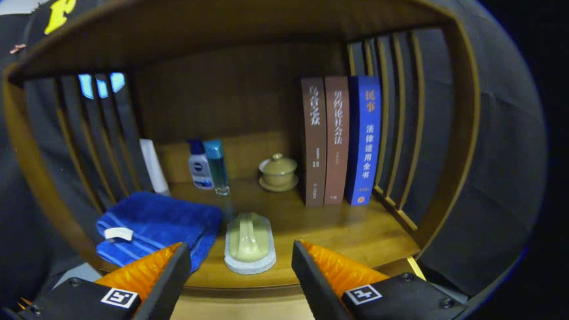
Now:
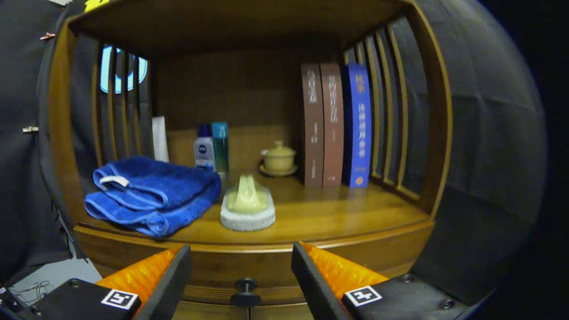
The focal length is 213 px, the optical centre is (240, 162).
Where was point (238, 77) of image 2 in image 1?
[226, 80]
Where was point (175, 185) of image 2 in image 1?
[177, 233]
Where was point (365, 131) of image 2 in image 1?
[372, 152]
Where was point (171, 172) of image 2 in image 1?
[171, 214]
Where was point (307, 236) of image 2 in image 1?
hidden
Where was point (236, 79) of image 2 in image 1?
[225, 82]
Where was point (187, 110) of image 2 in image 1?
[174, 122]
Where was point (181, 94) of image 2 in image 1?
[166, 104]
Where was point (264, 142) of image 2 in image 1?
[262, 150]
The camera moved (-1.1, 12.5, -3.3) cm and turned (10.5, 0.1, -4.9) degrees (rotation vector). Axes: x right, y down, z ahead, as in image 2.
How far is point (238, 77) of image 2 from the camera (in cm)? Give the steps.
Match in image 1: (226, 80)
Lens distortion: too large to triangulate
Estimated depth ≈ 51.5 cm
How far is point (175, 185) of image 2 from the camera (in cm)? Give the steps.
Match in image 1: (177, 233)
Lens distortion: too large to triangulate
Estimated depth ≈ 29.2 cm
